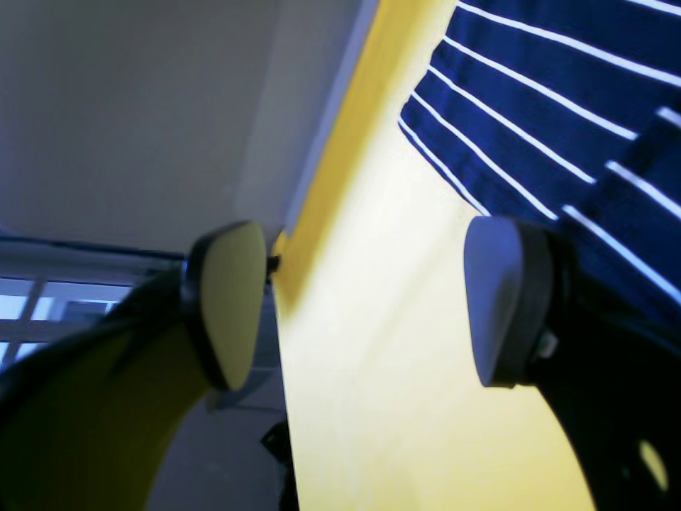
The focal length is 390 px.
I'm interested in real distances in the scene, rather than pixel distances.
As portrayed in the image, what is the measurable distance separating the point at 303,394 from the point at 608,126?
0.430m

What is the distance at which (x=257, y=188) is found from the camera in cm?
62.8

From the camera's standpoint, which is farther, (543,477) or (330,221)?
(330,221)

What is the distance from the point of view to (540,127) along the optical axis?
21.5 centimetres

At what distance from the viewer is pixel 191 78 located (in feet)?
1.747

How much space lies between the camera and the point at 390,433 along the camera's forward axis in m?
0.315

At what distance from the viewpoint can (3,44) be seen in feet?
1.615

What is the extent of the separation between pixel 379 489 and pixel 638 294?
25.6cm

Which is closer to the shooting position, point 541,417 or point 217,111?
point 541,417

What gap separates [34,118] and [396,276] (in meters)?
0.543

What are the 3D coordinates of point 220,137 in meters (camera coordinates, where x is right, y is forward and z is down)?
(-0.174, 0.581, -0.172)

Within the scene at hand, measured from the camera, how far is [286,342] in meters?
0.577

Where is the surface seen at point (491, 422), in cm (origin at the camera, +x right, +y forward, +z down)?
(9.1, 22.4, 10.1)

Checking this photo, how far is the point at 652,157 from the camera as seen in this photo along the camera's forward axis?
0.158 meters

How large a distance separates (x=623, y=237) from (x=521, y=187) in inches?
2.72

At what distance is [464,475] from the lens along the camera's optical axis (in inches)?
9.34

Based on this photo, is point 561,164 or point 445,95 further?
point 445,95
